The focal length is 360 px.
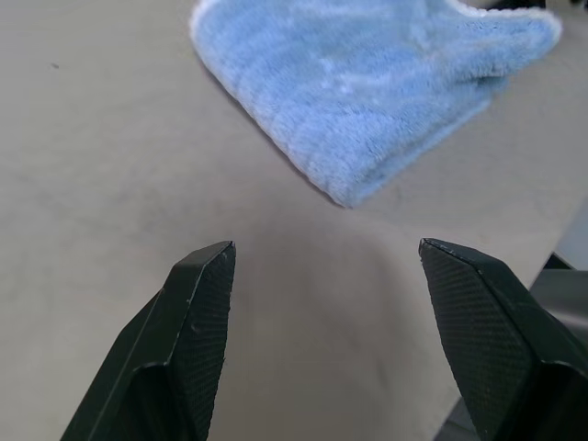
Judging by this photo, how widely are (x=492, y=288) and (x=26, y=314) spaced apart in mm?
140

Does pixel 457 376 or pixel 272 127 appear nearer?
pixel 457 376

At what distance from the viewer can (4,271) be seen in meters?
0.125

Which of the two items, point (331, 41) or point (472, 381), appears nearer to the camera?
point (472, 381)

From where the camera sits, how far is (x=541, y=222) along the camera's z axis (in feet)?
0.587

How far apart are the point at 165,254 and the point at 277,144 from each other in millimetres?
69

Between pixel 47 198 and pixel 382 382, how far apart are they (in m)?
0.143

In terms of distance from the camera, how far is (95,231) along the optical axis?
0.138 metres

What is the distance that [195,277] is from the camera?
7.3 centimetres

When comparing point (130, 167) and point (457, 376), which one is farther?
point (130, 167)

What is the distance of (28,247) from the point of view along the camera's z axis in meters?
0.131

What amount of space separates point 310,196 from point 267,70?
5.9 cm

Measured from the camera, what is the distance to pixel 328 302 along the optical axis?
0.134m

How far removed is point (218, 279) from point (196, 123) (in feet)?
0.346

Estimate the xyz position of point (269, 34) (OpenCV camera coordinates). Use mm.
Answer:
(-11, -86, 164)

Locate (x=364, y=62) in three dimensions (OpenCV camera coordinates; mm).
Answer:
(32, -72, 163)

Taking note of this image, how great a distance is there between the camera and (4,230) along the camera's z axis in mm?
131

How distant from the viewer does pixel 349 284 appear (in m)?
0.140

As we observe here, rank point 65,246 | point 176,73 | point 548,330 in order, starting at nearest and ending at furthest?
1. point 548,330
2. point 65,246
3. point 176,73

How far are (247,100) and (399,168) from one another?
73mm

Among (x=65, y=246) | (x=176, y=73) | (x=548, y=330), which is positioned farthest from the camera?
(x=176, y=73)

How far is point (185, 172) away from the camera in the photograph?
6.12 inches

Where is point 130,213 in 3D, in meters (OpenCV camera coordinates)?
(-0.065, -0.003, 0.144)
